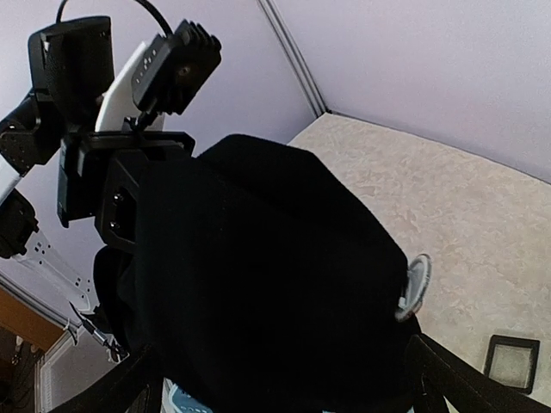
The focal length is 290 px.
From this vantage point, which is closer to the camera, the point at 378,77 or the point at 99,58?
the point at 99,58

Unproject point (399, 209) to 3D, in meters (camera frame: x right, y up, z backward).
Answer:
(0.221, -0.006, -0.499)

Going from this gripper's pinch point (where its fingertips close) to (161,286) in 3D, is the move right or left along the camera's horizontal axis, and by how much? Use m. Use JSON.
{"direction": "left", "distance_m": 0.047}

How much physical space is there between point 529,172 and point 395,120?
1.114 feet

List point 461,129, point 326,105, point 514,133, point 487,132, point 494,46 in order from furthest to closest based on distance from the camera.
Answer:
point 326,105
point 461,129
point 487,132
point 514,133
point 494,46

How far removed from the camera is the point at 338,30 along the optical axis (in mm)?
571

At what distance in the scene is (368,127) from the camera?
0.704 metres

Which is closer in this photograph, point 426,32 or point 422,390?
point 422,390

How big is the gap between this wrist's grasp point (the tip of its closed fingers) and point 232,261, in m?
0.041

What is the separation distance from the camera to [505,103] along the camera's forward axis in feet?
1.211

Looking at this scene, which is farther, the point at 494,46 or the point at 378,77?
the point at 378,77

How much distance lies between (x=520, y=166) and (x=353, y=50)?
1.425 ft

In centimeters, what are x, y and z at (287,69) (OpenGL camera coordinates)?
(3.0, 39.7, -78.7)

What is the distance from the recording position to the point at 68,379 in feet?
1.836

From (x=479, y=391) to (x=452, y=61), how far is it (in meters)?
0.529

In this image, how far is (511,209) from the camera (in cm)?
38.1

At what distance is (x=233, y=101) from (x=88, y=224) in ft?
1.629

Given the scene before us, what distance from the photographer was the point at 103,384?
6.1 cm

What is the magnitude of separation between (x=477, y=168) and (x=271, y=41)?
608 mm

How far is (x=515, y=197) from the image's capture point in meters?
0.390

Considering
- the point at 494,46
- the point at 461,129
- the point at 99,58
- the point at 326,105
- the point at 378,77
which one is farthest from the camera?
the point at 326,105

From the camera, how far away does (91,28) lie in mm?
146

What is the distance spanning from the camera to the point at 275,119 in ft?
2.729

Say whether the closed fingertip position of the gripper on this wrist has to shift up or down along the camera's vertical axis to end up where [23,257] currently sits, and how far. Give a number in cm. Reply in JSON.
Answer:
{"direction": "down", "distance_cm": 3.0}

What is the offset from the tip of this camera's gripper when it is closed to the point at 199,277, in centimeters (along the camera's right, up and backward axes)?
(-3.1, 2.5, -1.6)

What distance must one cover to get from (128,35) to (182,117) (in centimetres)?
24.8

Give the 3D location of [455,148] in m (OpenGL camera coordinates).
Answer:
(0.369, 0.121, -0.526)
